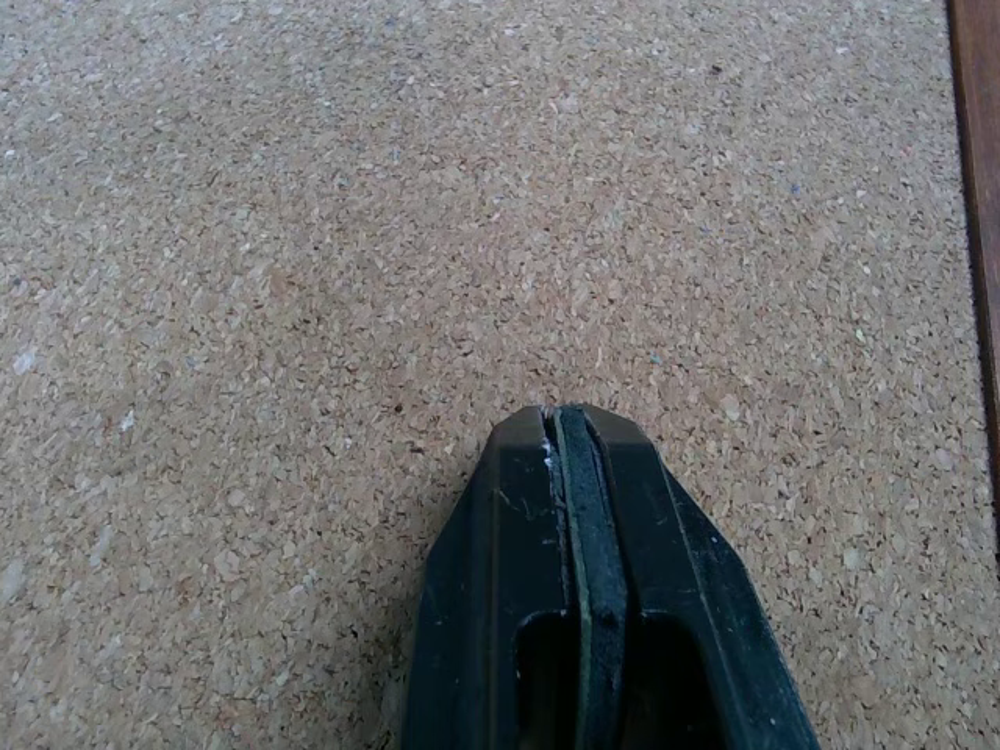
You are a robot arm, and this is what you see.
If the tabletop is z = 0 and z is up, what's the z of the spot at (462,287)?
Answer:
about 0.0 cm
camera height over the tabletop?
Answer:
about 10.0 cm
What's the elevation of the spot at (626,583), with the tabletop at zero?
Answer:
about 3.6 cm
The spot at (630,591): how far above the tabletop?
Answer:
about 3.6 cm
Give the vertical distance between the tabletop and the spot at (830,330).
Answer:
about 0.0 cm
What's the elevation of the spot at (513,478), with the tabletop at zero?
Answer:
about 2.9 cm
